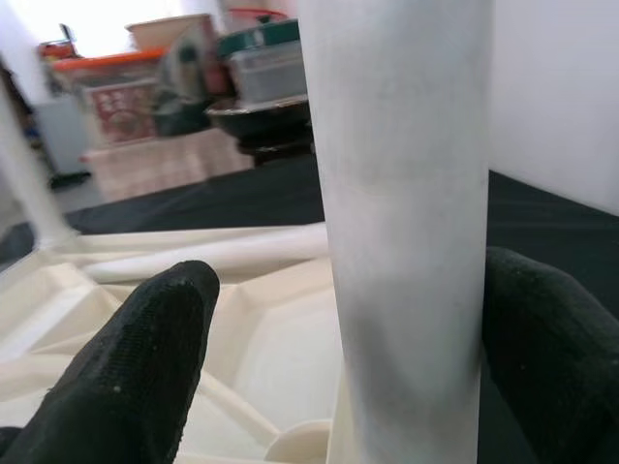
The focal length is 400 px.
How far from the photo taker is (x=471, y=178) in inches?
2.75

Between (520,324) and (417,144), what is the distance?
0.125 feet

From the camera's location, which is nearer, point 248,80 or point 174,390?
point 174,390

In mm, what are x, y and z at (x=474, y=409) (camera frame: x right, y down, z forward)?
(38, 41, 90)

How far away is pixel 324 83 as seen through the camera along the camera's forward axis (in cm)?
6.8

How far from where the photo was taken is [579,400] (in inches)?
2.32

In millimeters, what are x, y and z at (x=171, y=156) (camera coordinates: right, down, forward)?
(-433, -239, 1251)

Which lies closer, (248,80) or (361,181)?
(361,181)

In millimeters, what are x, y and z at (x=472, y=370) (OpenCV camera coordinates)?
(35, 29, 84)

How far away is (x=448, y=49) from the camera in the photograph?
0.200 feet

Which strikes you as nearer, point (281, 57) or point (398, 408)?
point (398, 408)

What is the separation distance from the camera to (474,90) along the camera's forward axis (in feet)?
0.21

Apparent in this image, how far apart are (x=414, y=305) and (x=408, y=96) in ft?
0.12

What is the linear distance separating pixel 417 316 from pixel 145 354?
0.05 m

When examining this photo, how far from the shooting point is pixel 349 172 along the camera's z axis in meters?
0.07

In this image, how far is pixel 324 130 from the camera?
0.07 m

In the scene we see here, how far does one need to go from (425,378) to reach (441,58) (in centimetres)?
5.9

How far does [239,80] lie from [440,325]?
3.448 ft

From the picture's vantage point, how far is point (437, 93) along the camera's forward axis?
6.3 centimetres

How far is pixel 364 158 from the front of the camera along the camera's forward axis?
6.8 centimetres
